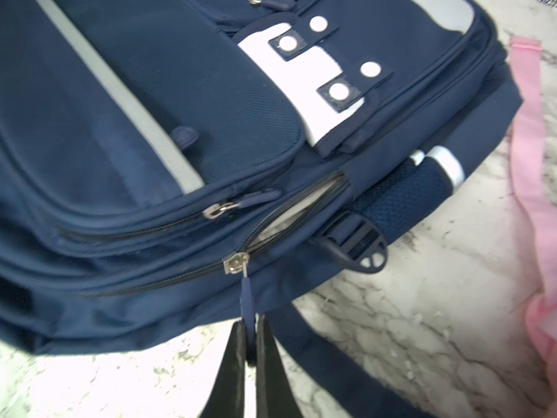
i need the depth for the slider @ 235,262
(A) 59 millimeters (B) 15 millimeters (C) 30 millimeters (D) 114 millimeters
D
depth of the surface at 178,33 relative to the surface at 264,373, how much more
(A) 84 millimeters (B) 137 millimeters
A
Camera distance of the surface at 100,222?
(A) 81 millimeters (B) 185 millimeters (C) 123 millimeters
A
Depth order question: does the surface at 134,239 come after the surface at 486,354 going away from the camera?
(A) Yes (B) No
B
